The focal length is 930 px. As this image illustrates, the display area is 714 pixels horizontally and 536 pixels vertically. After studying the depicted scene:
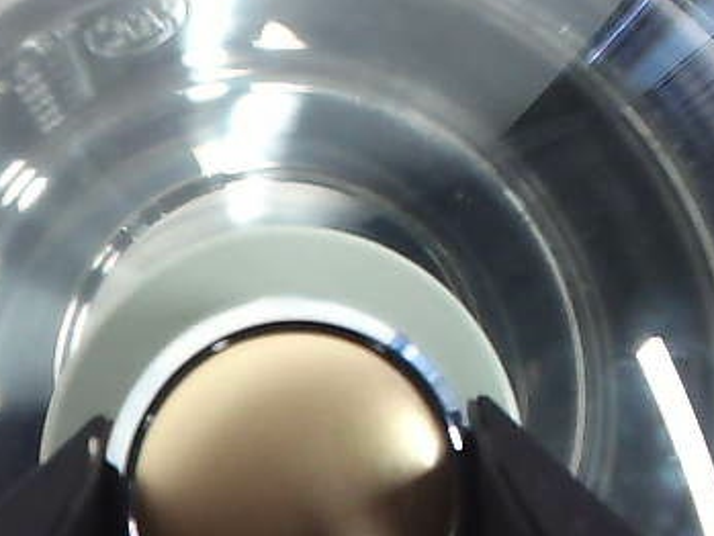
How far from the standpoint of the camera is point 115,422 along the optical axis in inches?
4.38

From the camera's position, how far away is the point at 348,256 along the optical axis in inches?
6.76

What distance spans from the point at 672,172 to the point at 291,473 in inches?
5.36

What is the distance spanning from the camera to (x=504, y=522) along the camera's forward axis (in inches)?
3.93

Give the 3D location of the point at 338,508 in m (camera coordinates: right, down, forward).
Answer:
(-0.002, 0.025, 0.098)

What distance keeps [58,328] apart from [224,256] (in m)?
0.14

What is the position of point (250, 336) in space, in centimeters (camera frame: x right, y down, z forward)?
(-1.3, 0.8, 11.5)

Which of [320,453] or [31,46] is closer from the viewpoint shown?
[320,453]

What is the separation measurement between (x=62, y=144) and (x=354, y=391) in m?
0.14

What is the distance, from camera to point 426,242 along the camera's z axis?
11.13 inches

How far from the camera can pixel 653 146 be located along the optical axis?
21.0cm

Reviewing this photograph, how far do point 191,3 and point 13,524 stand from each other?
142 millimetres

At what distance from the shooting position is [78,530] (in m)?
0.10

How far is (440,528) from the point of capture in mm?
109

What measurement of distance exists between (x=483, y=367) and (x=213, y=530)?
0.10 m

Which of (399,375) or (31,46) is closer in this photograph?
(399,375)

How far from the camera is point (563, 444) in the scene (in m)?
0.27

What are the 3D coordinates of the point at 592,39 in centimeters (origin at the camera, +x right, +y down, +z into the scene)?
(5.0, -4.9, 19.9)

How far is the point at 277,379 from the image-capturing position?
0.372 feet

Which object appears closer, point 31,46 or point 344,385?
point 344,385
